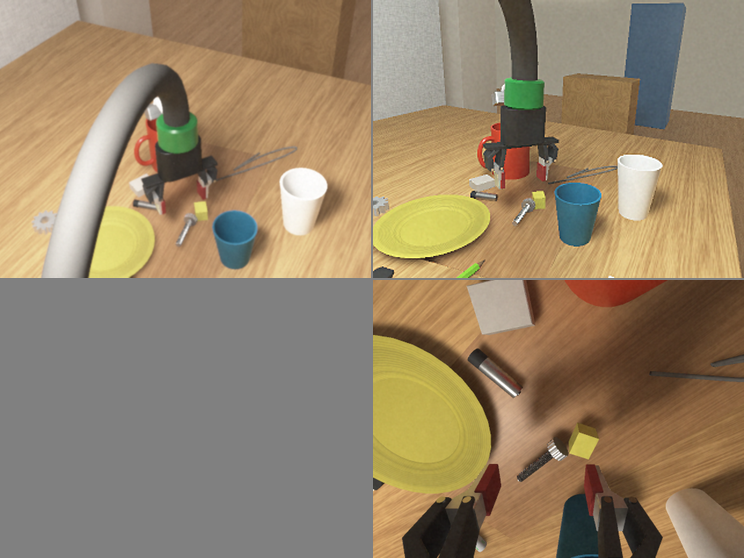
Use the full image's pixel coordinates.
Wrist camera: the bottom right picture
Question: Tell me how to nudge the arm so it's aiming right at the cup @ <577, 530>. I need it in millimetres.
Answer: right by 32 mm and down by 75 mm

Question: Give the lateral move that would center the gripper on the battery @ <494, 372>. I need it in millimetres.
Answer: left by 41 mm

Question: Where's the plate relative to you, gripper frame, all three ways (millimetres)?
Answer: left by 127 mm, up by 23 mm and forward by 57 mm

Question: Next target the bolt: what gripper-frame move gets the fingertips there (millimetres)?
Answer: right by 10 mm, up by 1 mm and forward by 34 mm

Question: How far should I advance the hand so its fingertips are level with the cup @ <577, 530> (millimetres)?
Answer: 5 mm

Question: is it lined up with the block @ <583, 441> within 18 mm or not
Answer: no

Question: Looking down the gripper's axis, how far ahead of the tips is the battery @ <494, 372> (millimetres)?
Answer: 44 mm

